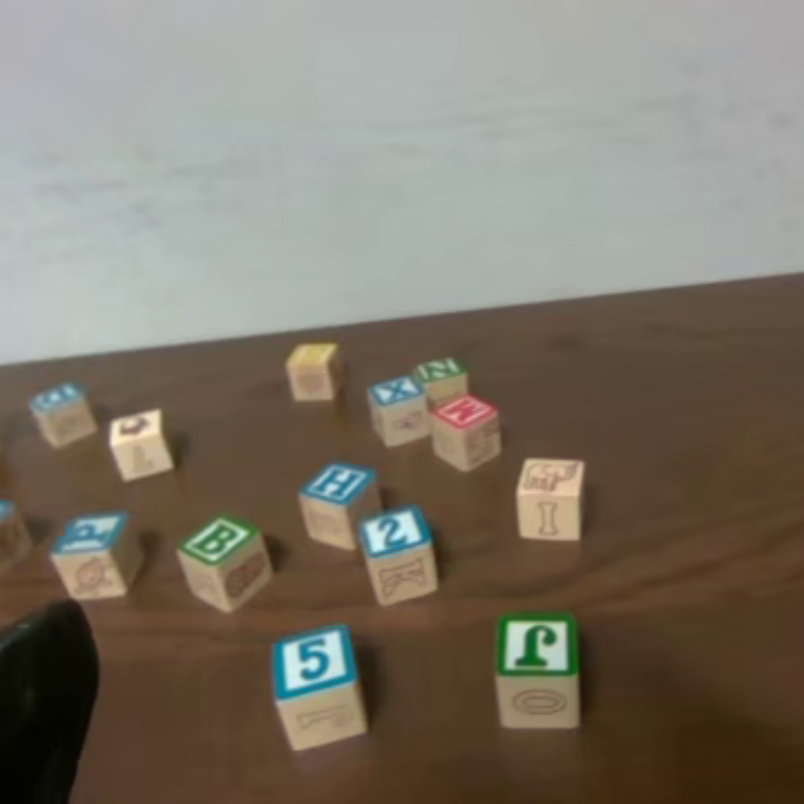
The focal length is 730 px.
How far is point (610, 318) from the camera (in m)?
0.589
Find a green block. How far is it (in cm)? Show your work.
Location: (534, 635)
Edges: (496, 644), (577, 644)
Size in the image = 577 - 496 = 81 px
Real size: about 3.0 cm
Distance from the camera = focal length * real size / size in the image = 730 * 3.0 / 81 = 27.0 cm
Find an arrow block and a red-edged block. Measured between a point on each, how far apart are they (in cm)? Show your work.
Arrow block: pixel (137, 436), depth: about 44.0 cm
Red-edged block: pixel (465, 416), depth: about 42.1 cm
Offset across the image: about 20.0 cm
Depth offset = 44.0 - 42.1 = 1.9 cm
Straight-line distance = sqrt(offset across the image^2 + depth offset^2) = sqrt(20.0^2 + 1.9^2) = 20.1 cm
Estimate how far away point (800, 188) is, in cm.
59.6
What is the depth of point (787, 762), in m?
0.253
